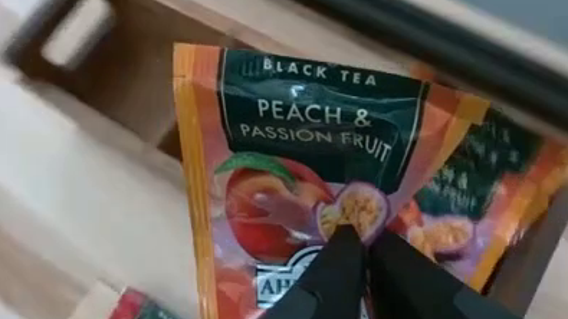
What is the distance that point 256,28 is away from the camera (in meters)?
0.28

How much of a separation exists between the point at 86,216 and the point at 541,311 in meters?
0.23

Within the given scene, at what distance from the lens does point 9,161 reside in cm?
27.3

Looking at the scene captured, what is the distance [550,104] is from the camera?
0.718 ft

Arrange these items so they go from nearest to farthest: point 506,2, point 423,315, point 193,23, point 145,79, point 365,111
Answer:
point 423,315 < point 365,111 < point 193,23 < point 145,79 < point 506,2

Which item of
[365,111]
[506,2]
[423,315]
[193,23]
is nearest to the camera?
[423,315]

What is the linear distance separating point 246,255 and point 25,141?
0.713 ft

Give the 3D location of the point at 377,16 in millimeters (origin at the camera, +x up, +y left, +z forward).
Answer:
(78, -51, 254)

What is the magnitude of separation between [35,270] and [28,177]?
5.3 cm

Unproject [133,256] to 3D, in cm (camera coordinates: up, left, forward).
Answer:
(-4.9, 7.5, 24.0)

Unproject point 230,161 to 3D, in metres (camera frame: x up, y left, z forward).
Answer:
(-0.001, 0.012, 0.108)

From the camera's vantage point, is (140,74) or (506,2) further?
(506,2)

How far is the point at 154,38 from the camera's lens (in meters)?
0.27

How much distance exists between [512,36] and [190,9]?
16.8 cm

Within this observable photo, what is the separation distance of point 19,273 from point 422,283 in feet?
0.78

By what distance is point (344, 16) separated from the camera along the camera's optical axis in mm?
269

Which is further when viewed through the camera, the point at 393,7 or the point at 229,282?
the point at 393,7

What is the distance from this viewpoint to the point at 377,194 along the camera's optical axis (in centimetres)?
10.6

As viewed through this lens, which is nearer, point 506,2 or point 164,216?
point 164,216

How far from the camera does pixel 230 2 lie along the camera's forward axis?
0.946 ft

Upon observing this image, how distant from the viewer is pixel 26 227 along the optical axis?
0.26m

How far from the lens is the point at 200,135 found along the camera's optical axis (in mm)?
107

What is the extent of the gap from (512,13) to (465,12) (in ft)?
2.90
